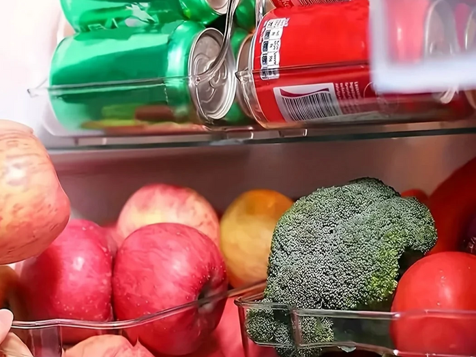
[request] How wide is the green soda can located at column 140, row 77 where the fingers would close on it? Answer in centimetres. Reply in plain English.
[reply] 6.0 cm, roughly.
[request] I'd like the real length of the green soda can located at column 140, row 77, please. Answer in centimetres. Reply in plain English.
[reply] Roughly 11.7 cm.
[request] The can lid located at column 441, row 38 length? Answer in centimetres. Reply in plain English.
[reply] Probably 5.4 cm.
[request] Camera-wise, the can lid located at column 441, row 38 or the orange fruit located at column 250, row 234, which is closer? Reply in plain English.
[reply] The closer one is the can lid.
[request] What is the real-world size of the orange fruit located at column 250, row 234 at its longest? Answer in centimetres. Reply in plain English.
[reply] About 6.3 cm.
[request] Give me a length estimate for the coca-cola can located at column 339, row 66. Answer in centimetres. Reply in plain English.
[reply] My estimate is 11.6 cm.
